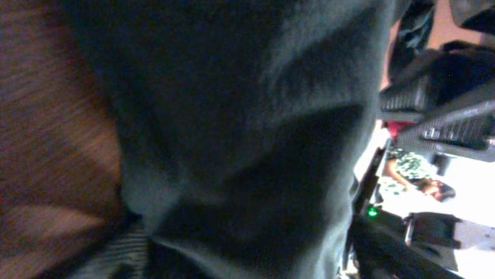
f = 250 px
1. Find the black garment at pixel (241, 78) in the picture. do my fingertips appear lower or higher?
lower
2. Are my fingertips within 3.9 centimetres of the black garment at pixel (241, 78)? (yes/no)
no
